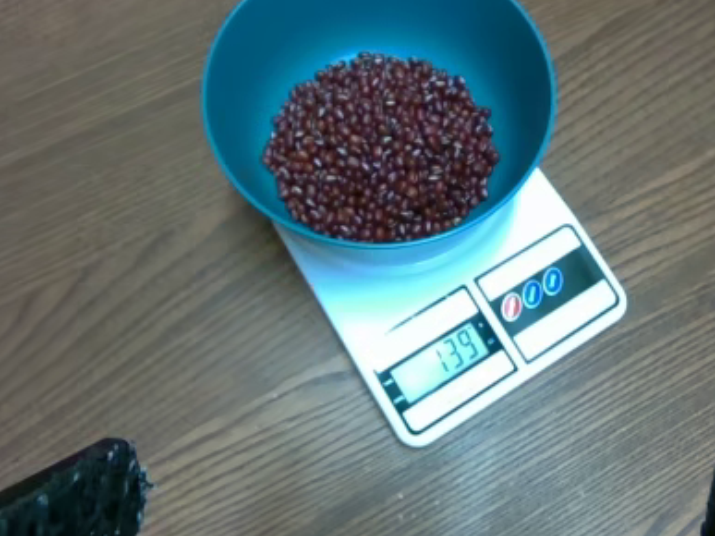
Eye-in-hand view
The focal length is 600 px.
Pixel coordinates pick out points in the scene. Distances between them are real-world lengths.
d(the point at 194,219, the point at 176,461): 14 centimeters
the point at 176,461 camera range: 34 centimeters
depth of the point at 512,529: 31 centimeters
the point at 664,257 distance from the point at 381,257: 18 centimeters
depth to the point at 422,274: 34 centimeters
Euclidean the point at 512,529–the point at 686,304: 17 centimeters
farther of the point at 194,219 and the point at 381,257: the point at 194,219
